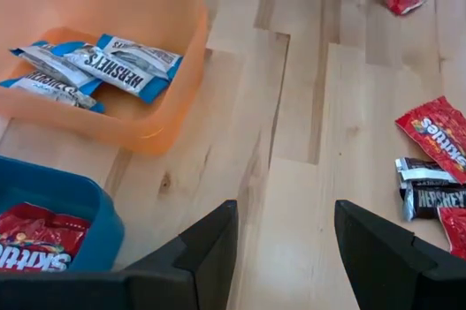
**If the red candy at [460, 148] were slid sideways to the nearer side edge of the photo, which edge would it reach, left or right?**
right

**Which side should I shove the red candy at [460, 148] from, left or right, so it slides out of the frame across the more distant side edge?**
right

